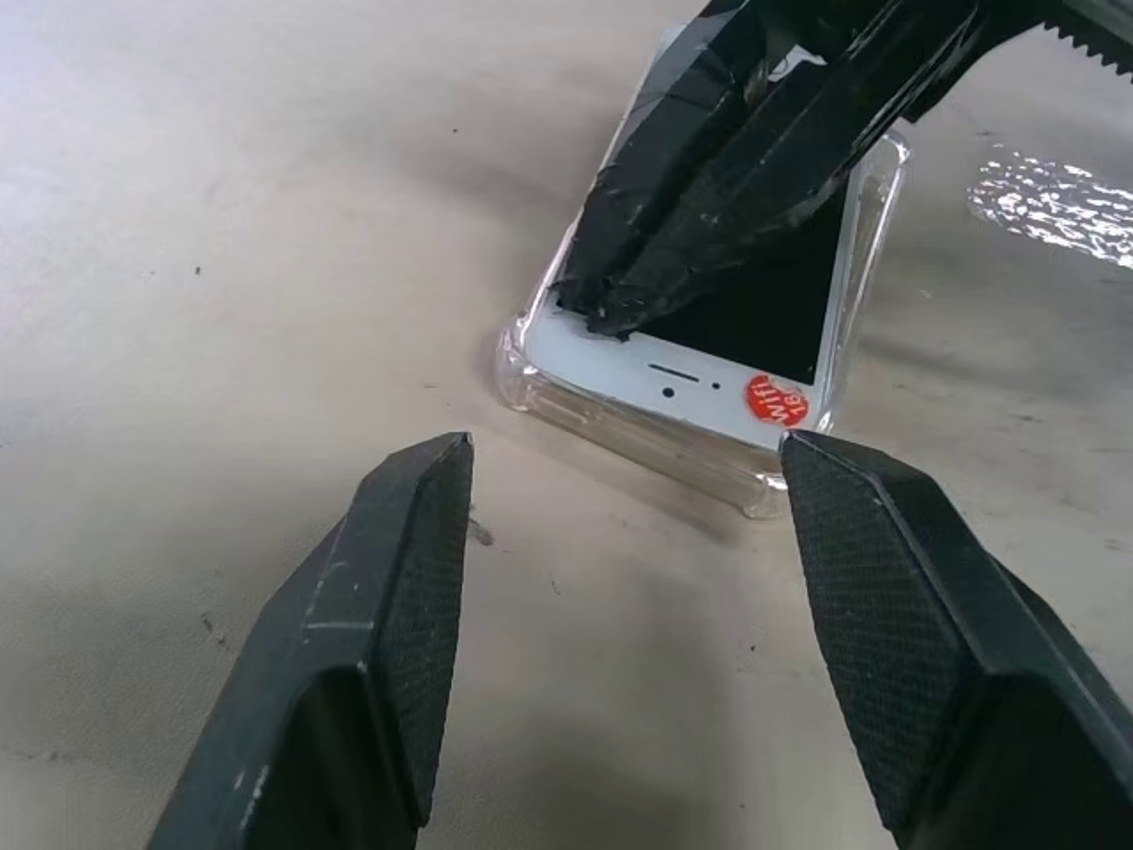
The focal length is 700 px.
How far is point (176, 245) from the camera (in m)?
0.136
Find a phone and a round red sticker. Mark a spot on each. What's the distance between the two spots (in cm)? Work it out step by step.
Phone: at (737, 363), depth ≈ 12.7 cm
Round red sticker: at (776, 402), depth ≈ 12.3 cm
Gap across the image ≈ 0.9 cm
Depth gap = 12.7 − 12.3 = 0.4 cm
Distance = √(gap across the image² + depth gap²) = √(0.9² + 0.4²) = 1.0 cm
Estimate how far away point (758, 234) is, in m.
0.115
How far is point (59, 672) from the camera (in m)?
0.089
